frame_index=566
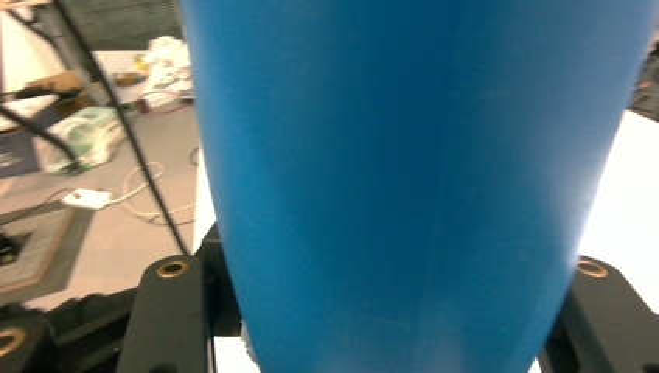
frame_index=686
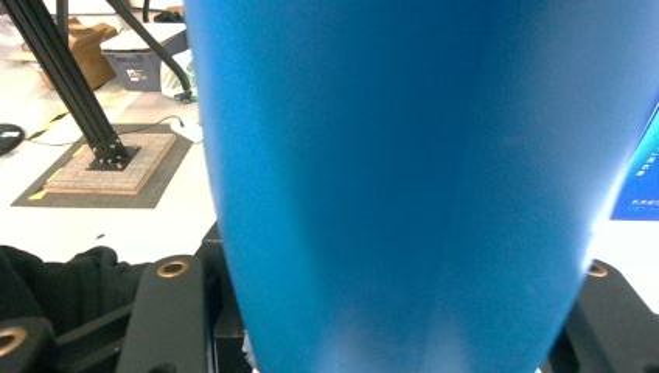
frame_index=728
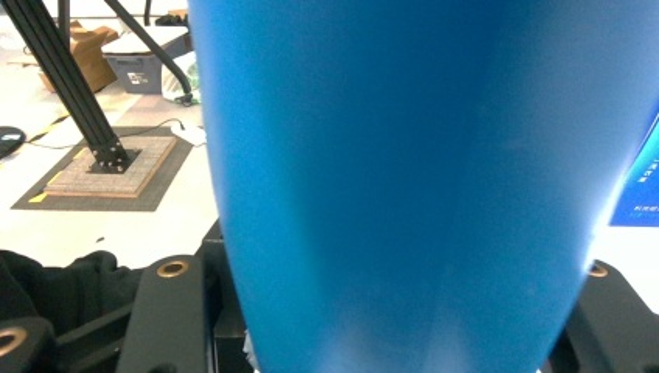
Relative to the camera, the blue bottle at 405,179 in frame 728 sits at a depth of 43 millimetres.
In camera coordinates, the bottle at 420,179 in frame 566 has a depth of 40 millimetres.
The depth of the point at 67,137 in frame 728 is 1757 millimetres.
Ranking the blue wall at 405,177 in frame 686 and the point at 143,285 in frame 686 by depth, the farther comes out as the point at 143,285 in frame 686.
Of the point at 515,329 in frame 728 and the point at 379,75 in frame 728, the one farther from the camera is the point at 515,329 in frame 728.
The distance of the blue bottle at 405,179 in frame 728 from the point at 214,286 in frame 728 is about 61 millimetres.
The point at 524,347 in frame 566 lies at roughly 60 millimetres from the camera.
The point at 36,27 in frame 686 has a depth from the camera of 1108 millimetres.
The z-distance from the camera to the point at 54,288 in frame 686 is 356 millimetres.
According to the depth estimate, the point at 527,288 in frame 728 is 54 millimetres from the camera.
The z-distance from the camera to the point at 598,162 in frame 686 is 45 millimetres.
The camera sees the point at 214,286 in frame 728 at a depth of 83 millimetres.
